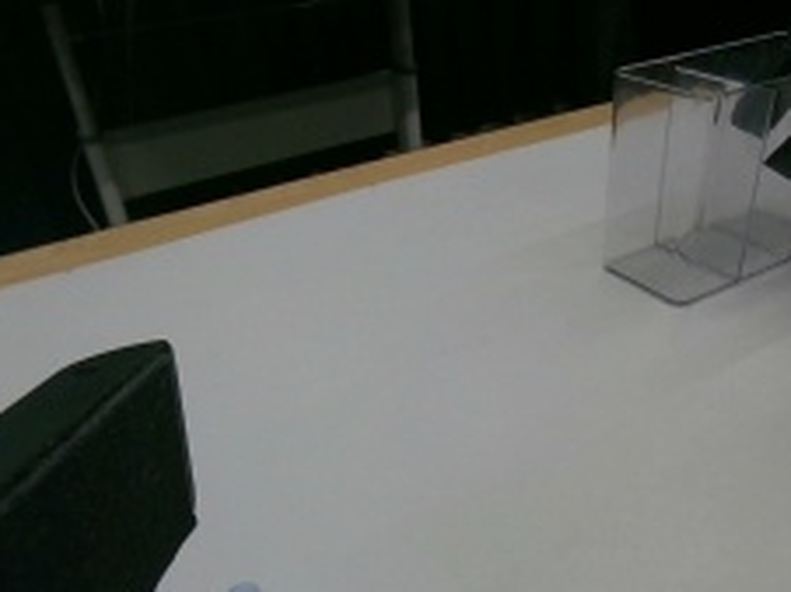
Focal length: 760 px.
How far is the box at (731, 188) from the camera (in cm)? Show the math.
Actual size ≈ 11.7 cm
Opposite edges: (699, 49), (751, 274)
Size in the image = √((751 − 699)² + (274 − 49)²) = 231 px
Distance = focal length × actual size / size in the image = 760 × 11.7 / 231 = 38.5 cm
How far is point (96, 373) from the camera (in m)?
0.083
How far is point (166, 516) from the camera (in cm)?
8.7
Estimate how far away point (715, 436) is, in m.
0.301
